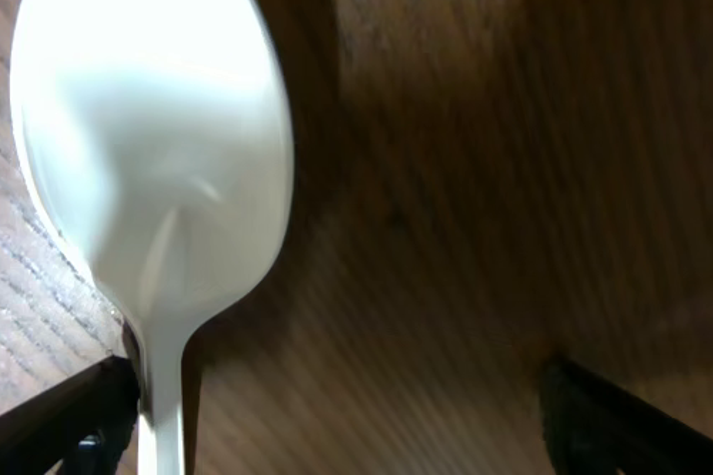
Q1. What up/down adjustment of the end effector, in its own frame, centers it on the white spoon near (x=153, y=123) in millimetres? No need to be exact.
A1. up by 55

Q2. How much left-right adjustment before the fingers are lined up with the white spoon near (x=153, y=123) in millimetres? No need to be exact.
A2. left by 26

